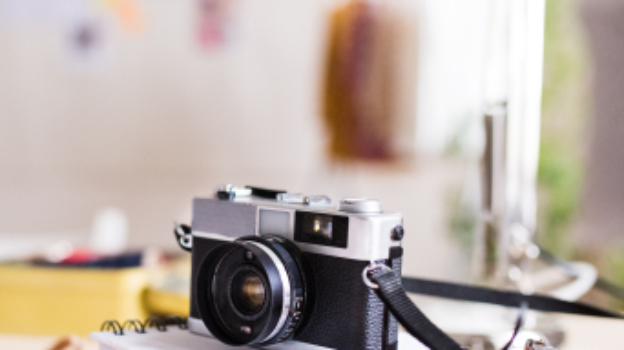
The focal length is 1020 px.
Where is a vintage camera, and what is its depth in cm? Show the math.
Position in the image: (294, 274)
Endpoints: (192, 239), (396, 321)
Span in pixels = sqrt((396 - 192)**2 + (321 - 239)**2) = 220 px
Actual span ~ 13.4 cm
Depth = focal length * actual span / span in pixels = 1020 * 13.4 / 220 = 62.1 cm
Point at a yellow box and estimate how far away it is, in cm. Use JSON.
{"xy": [50, 298], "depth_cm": 85.6}
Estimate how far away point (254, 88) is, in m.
2.45
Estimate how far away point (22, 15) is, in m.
2.47
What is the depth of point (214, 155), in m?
2.49
